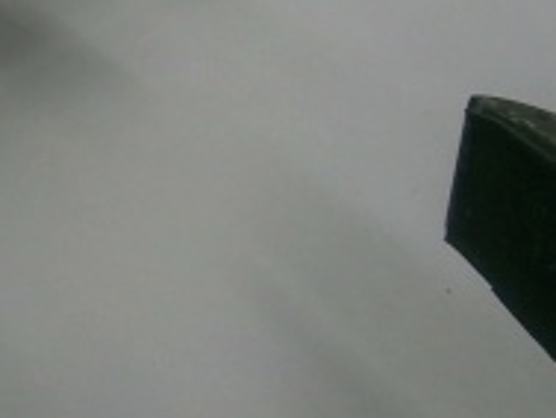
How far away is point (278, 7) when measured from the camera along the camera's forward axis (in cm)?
25.3

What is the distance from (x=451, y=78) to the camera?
216 millimetres

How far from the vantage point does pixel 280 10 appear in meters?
0.25

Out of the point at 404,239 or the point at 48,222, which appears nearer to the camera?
the point at 404,239

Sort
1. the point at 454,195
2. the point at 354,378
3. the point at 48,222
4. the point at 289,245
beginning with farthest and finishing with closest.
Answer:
the point at 48,222
the point at 289,245
the point at 354,378
the point at 454,195

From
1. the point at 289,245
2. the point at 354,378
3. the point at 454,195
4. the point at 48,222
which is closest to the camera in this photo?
the point at 454,195

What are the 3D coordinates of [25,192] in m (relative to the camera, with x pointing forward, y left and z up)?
(0.230, 0.095, 0.006)

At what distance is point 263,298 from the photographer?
18.8 centimetres

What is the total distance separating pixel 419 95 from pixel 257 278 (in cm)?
8.0

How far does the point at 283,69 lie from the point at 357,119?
0.123 feet

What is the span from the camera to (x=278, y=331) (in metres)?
0.18

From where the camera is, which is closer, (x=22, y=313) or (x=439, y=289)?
(x=439, y=289)

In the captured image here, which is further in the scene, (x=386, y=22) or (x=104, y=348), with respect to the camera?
(x=386, y=22)

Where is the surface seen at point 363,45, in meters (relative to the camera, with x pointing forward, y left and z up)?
(0.232, -0.029, 0.058)

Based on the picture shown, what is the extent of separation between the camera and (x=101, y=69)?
0.26m

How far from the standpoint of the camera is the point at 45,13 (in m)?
0.29

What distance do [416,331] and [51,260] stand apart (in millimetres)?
117

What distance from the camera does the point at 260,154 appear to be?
0.708 feet

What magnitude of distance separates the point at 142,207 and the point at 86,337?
1.85 inches

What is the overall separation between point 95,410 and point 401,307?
0.09 meters

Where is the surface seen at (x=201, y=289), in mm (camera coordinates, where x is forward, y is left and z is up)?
(193, 23, -24)

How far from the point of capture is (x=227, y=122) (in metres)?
0.23
